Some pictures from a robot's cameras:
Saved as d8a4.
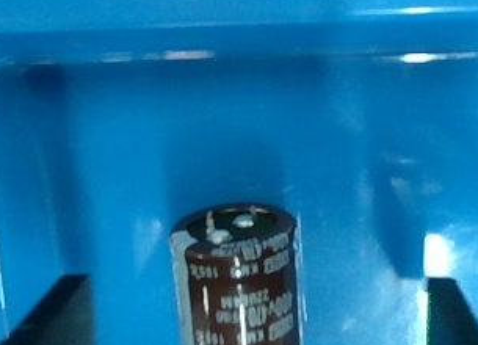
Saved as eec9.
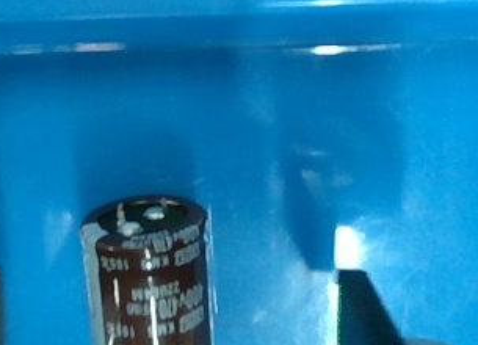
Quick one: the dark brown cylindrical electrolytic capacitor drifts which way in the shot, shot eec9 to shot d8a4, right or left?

right

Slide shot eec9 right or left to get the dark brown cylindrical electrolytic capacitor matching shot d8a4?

right

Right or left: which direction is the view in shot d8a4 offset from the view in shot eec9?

left

